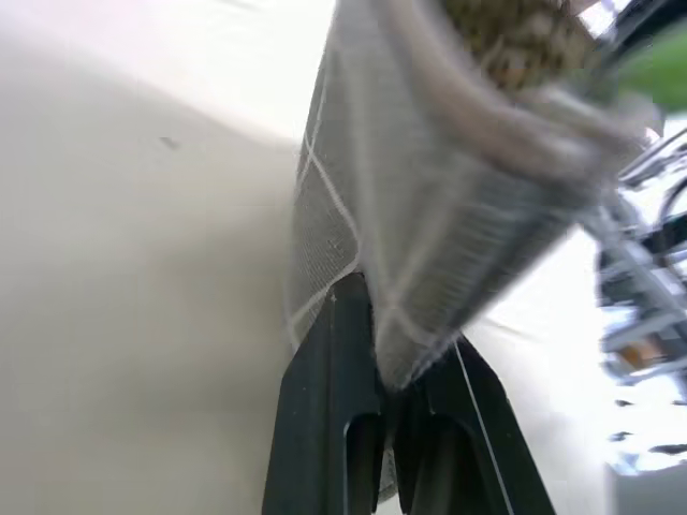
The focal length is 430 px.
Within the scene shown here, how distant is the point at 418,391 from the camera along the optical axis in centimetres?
6.3

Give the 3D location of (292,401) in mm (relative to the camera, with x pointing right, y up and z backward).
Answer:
(-7, -20, -59)

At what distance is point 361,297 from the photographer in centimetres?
7.2

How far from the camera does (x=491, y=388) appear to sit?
0.06 metres

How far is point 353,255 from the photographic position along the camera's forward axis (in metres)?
0.09

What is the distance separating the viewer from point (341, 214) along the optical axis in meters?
0.10

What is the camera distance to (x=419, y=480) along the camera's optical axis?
0.06 m

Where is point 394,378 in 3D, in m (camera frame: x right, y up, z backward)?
(0.008, -0.018, -0.065)

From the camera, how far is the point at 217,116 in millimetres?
205

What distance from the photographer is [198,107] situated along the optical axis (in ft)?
0.66

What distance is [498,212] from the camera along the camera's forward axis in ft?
0.22

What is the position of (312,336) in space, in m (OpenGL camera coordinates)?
(-0.005, -0.012, -0.066)
